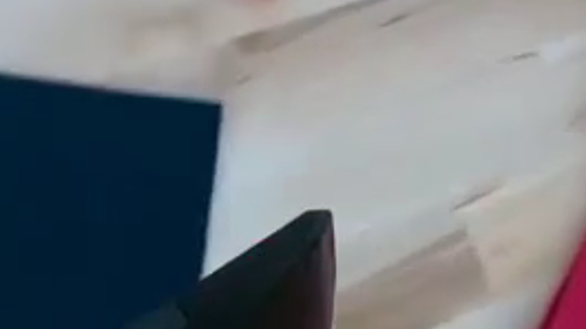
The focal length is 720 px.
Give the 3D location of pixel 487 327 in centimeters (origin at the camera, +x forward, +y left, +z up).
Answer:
(27.7, -7.6, -6.4)

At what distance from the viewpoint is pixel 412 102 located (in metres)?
0.289

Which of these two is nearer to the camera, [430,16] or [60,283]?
[60,283]

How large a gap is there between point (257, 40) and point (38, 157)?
0.295 feet

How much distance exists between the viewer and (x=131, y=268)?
269 mm

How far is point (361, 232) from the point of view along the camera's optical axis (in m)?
0.279

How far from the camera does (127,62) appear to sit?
0.283m

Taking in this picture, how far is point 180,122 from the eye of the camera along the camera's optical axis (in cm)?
27.8

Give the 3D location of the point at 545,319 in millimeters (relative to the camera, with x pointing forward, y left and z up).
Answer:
(278, -100, -62)

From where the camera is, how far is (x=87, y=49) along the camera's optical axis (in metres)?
0.283

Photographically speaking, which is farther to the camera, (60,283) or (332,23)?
(332,23)

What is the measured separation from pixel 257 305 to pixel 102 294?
7.99 inches

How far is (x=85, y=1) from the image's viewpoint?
286 mm

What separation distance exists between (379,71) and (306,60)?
0.030 meters

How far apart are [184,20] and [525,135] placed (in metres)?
0.146

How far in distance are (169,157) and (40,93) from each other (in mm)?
51

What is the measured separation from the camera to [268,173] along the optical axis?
28.0 cm

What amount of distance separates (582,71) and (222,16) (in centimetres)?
15.4

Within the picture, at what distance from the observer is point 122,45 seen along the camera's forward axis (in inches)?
11.19

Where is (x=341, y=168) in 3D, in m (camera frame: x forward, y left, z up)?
(0.283, -0.020, -0.002)
